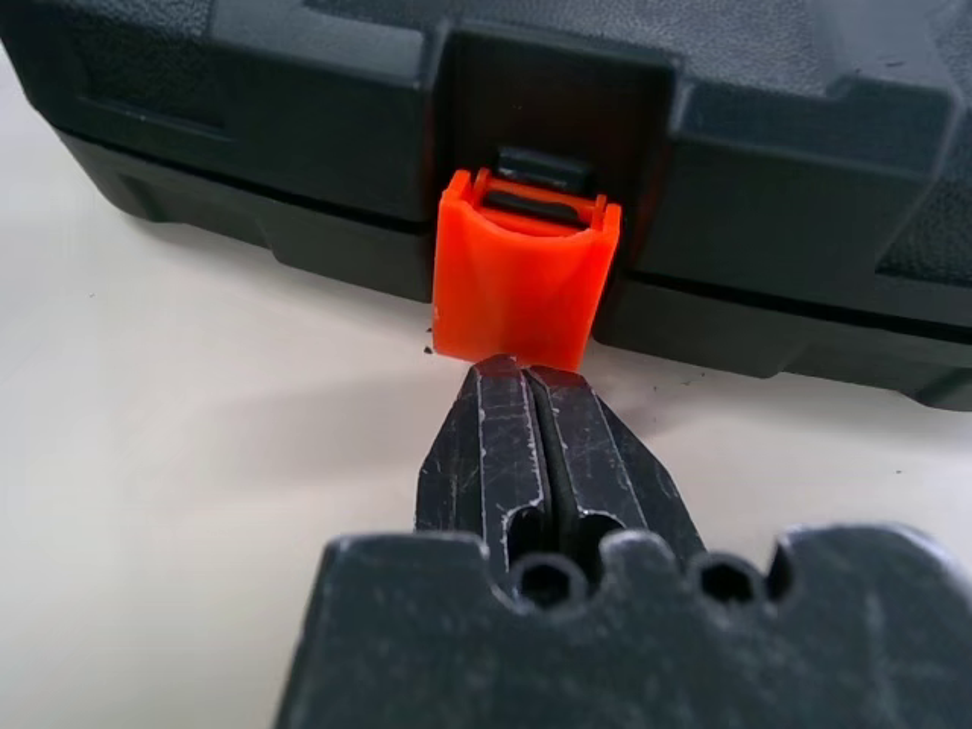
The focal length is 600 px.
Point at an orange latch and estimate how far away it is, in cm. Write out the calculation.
Location: (524, 274)
Endpoints: (435, 256), (601, 292)
Size in pixels = sqrt((601 - 435)**2 + (292 - 256)**2) = 170 px
Actual size ~ 2.8 cm
Distance = focal length * actual size / size in pixels = 600 * 2.8 / 170 = 9.9 cm
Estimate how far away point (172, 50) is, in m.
0.095
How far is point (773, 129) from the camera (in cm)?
8.3
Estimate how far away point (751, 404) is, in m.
0.126
